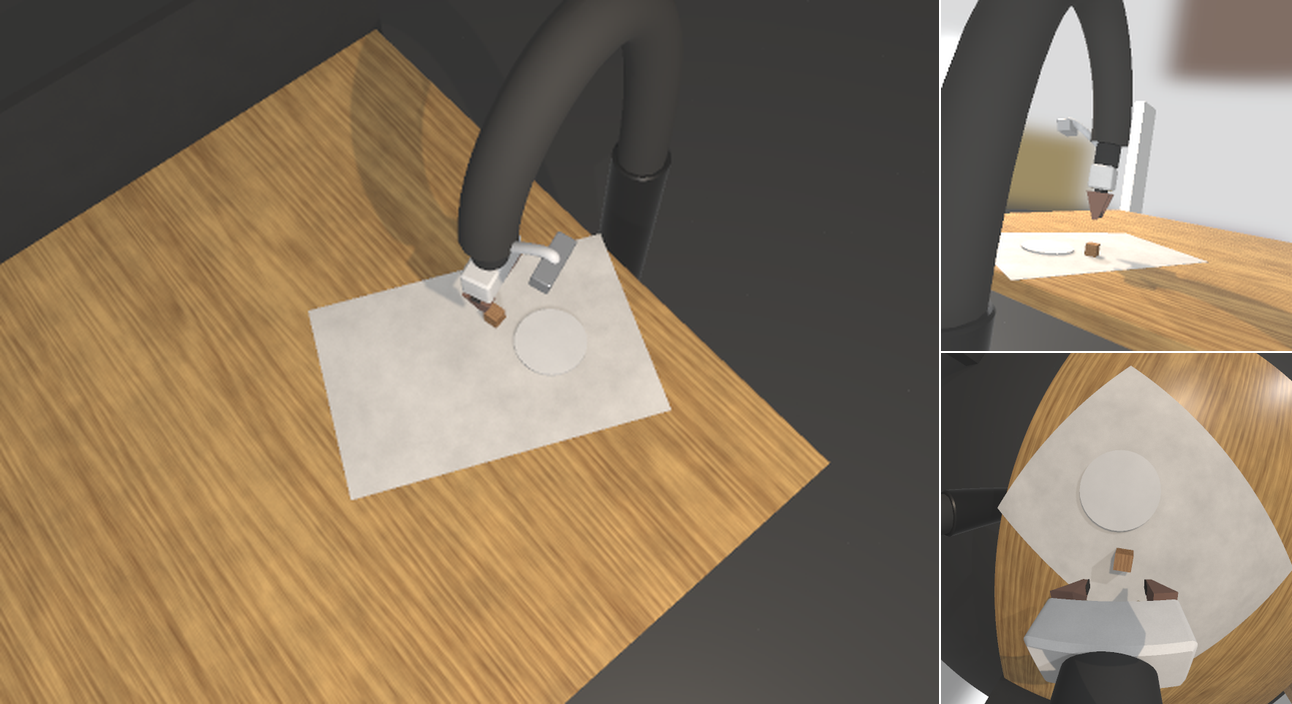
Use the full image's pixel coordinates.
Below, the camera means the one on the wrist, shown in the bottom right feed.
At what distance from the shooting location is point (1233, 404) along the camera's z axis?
0.596 ft

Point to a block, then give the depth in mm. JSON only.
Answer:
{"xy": [1123, 560], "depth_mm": 217}

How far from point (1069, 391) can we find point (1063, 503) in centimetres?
16.3

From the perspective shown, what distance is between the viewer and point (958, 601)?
1279 mm

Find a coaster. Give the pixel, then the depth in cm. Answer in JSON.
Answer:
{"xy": [1120, 491], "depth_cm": 21.9}

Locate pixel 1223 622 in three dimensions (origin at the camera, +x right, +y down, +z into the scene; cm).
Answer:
(18.5, 16.7, 24.9)

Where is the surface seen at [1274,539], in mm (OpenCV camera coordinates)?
(254, 19, 213)

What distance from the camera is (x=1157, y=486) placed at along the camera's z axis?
214 mm

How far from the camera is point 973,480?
100.7cm

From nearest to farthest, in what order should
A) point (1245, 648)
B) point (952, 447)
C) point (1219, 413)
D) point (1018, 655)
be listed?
point (1219, 413), point (1245, 648), point (1018, 655), point (952, 447)

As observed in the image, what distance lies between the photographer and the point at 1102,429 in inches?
8.23

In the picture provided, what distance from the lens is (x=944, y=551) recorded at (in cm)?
117.2

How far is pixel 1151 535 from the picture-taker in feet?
0.756

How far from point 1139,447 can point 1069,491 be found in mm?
106

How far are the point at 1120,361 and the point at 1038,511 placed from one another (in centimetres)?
25.0

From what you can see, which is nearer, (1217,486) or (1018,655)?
(1217,486)

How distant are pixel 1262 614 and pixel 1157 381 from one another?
0.439 meters

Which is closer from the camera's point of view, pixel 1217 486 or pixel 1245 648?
pixel 1217 486

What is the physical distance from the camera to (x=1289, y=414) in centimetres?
16.5
